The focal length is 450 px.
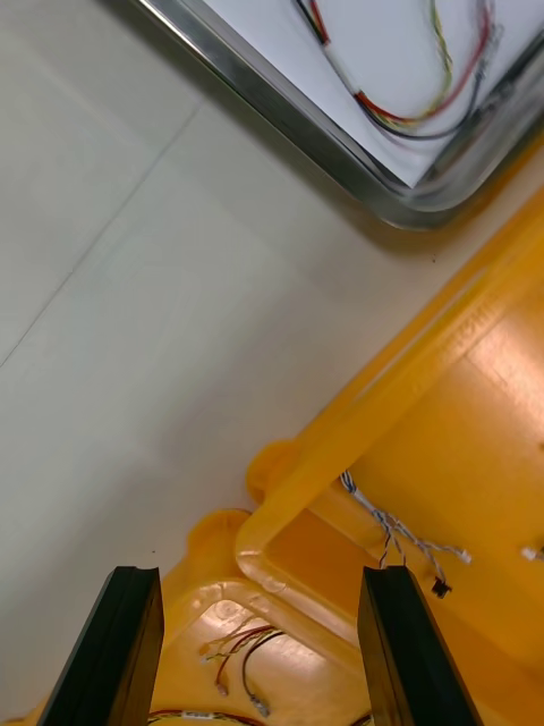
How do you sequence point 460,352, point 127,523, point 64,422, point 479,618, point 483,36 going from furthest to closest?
1. point 479,618
2. point 127,523
3. point 64,422
4. point 483,36
5. point 460,352

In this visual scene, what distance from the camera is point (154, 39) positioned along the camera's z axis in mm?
203

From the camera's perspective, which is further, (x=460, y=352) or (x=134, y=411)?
(x=134, y=411)

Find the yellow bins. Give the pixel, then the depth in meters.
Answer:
(452, 339), 0.184 meters

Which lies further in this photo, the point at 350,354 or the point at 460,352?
the point at 350,354

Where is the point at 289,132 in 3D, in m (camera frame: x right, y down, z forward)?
(0.013, -0.107, 0.206)

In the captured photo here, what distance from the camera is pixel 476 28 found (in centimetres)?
20.6

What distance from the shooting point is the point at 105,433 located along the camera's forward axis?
26.1 cm

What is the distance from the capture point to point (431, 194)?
0.735 feet

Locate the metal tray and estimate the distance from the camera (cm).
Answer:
[298, 121], 20.5 cm

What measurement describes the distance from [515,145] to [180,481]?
254 mm

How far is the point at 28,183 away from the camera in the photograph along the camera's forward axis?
0.218 metres

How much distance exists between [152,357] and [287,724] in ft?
1.022

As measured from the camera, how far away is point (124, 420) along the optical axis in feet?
0.849

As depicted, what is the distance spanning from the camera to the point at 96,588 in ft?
0.972

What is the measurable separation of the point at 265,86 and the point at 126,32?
0.069 m

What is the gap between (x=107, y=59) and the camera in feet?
0.671

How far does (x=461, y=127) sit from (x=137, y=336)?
0.197m

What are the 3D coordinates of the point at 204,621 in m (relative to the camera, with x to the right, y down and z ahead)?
(-0.040, 0.179, 0.308)
